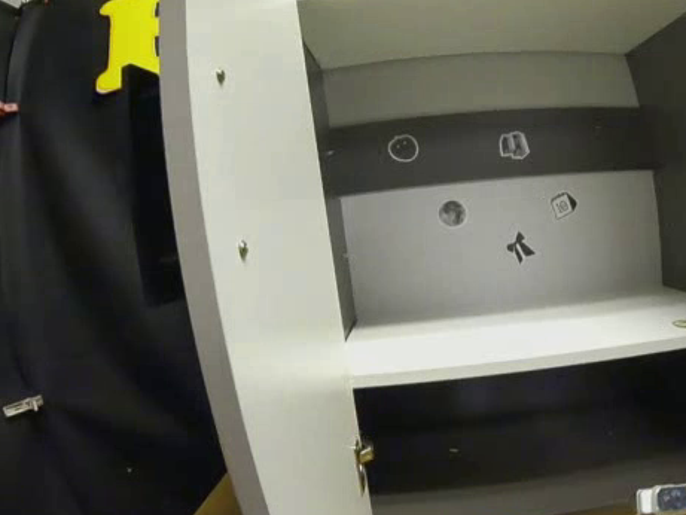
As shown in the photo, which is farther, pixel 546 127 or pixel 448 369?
pixel 546 127

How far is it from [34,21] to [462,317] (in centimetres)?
122.7

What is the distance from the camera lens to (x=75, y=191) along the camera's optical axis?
2.825 ft

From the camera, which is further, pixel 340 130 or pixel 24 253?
pixel 24 253

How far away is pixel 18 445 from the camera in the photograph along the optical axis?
27.37 inches

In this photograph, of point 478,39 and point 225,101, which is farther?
point 478,39

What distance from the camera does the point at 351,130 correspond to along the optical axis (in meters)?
0.70

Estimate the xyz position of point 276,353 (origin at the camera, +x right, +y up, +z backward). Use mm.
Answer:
(-35, -57, -243)

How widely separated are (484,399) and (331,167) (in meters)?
0.46

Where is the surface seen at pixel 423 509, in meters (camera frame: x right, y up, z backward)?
(0.089, -0.315, -0.452)

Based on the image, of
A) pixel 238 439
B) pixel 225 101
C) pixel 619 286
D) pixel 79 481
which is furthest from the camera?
pixel 79 481

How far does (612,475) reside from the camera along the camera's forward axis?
43.9 centimetres

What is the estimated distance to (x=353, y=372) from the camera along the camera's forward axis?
1.423 ft

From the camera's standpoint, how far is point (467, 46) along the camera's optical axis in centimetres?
61.0

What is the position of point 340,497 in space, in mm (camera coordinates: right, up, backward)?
(-3, -211, -327)

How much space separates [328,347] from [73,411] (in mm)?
760

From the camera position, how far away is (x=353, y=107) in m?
0.69

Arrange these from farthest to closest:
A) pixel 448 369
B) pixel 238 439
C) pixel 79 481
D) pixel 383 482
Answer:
pixel 79 481
pixel 383 482
pixel 448 369
pixel 238 439

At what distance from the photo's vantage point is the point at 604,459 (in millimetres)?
480

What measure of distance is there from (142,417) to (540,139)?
950 mm

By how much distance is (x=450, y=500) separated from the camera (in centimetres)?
46.4

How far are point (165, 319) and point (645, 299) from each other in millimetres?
852

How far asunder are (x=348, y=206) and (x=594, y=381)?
501mm
